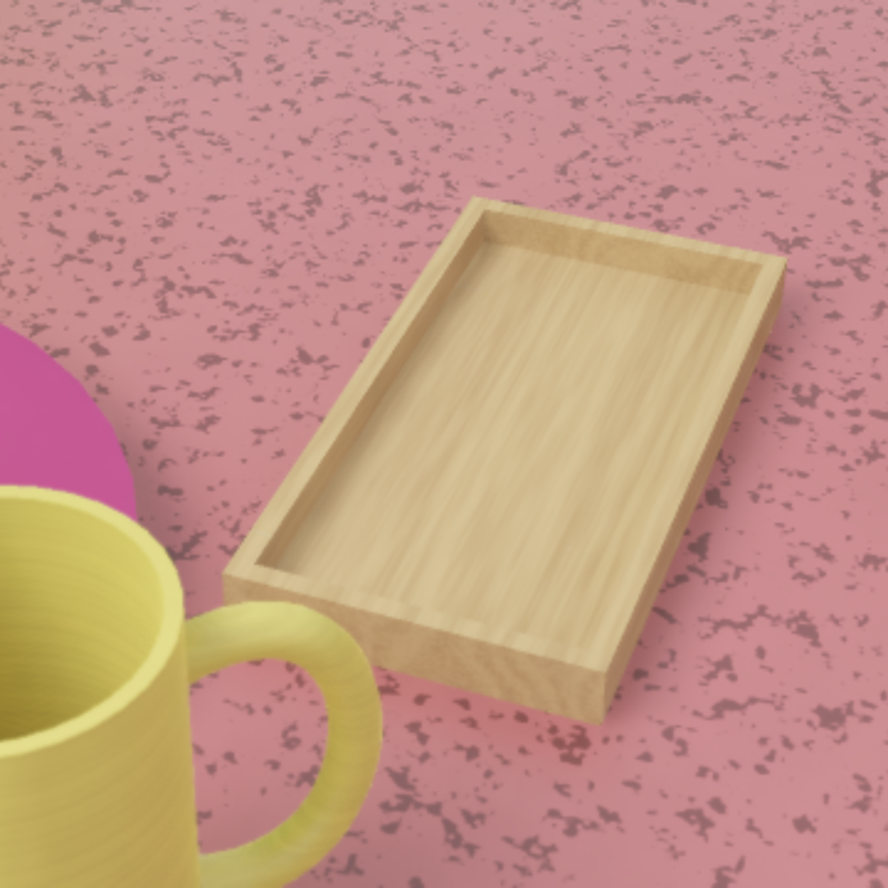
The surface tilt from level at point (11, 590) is 90 deg.
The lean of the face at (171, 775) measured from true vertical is 0 deg.
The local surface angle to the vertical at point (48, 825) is 0 deg.
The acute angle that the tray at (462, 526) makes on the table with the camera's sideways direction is 71 deg.
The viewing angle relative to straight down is 53 deg.
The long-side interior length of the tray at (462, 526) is 6 inches.
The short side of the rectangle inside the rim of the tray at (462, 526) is 3 inches.
